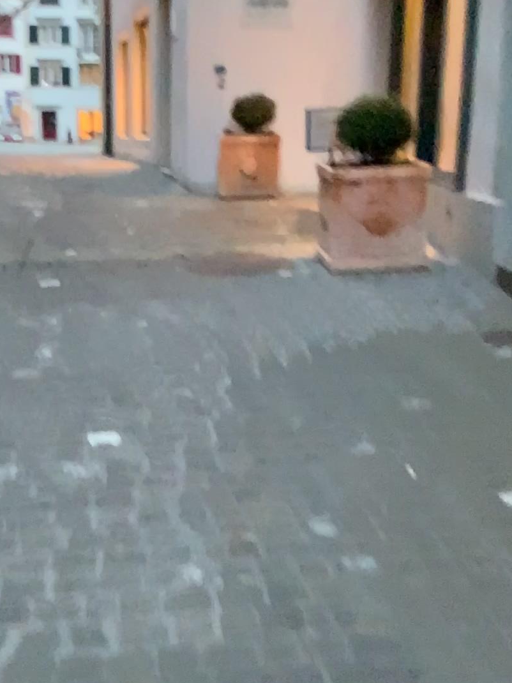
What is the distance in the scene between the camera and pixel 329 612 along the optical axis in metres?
2.21

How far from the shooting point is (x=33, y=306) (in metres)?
4.53

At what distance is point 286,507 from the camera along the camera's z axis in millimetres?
2707

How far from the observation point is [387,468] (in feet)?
9.63

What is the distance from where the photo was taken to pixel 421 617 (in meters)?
2.20

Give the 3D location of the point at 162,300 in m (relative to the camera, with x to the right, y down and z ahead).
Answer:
(-0.43, -0.18, 4.59)

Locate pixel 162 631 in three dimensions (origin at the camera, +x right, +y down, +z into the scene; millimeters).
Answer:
(-198, 612, 2128)

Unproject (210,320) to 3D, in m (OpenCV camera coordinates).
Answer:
(-0.20, -0.09, 4.30)

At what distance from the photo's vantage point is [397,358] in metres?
3.84

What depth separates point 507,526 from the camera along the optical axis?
2630 millimetres

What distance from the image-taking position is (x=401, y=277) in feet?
16.3

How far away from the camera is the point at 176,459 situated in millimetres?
2993
